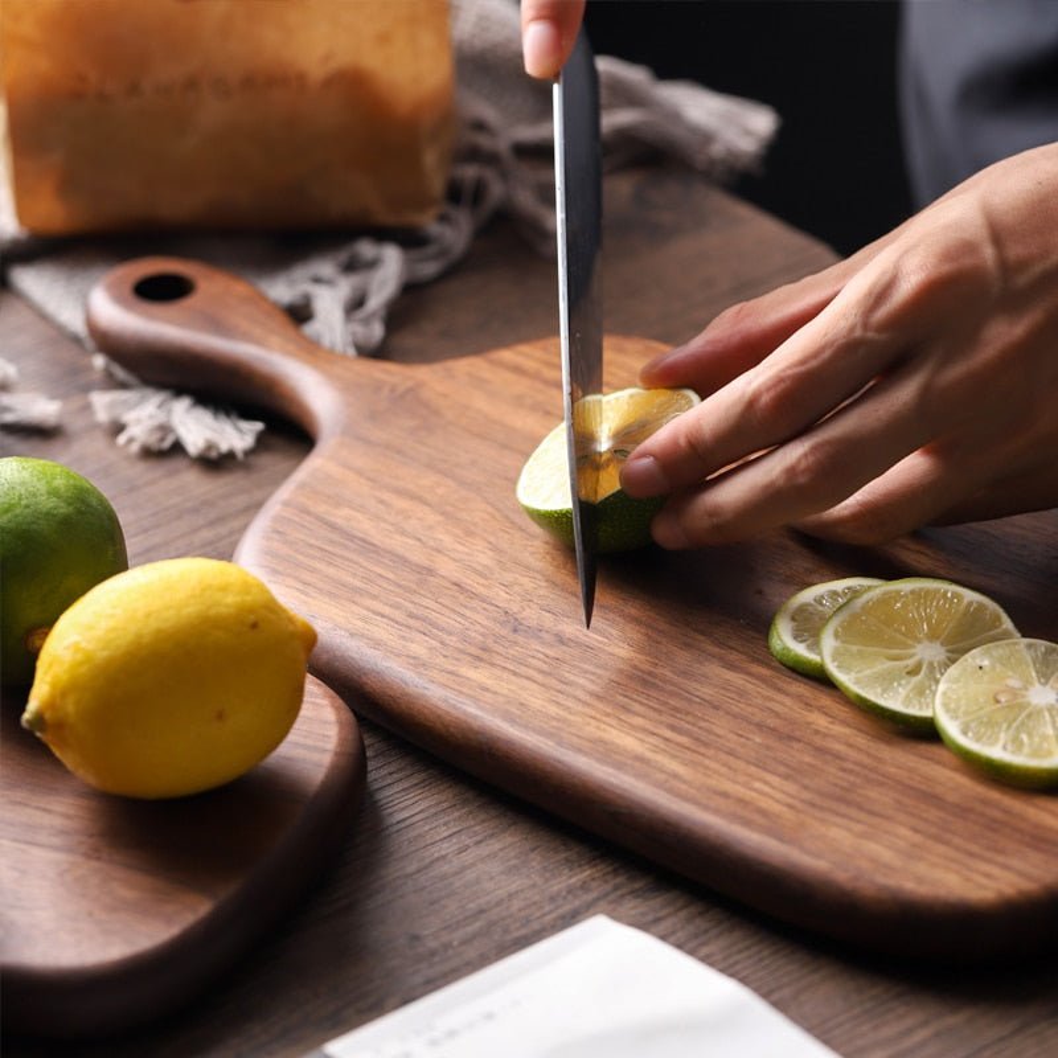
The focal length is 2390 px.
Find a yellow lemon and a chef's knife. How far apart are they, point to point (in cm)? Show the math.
Yellow lemon: pixel (171, 677), depth ≈ 62.8 cm
Chef's knife: pixel (579, 288), depth ≈ 71.3 cm
Offset in the image plane ≈ 15.5 cm
Depth offset = 71.3 - 62.8 = 8.5 cm
Total distance = √(offset in the image plane² + depth offset²) = √(15.5² + 8.5²) = 17.7 cm
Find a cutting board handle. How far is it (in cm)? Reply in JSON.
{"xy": [213, 339], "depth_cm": 88.6}
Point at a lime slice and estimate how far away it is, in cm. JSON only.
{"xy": [905, 643], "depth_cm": 70.2}
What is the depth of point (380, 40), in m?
0.948
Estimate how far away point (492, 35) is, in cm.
106.2
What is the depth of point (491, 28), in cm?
106.2
